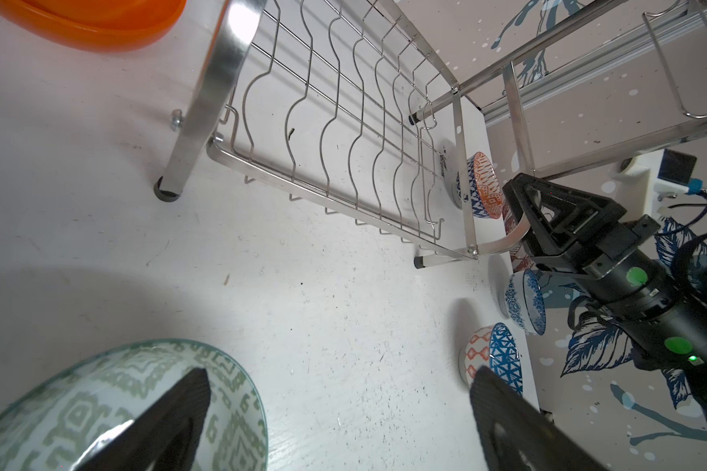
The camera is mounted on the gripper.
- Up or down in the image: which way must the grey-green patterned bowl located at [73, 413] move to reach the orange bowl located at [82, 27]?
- up
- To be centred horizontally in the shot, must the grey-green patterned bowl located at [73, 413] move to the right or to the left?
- right
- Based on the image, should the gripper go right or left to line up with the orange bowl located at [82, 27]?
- left
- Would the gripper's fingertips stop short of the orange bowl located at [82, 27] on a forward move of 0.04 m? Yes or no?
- yes
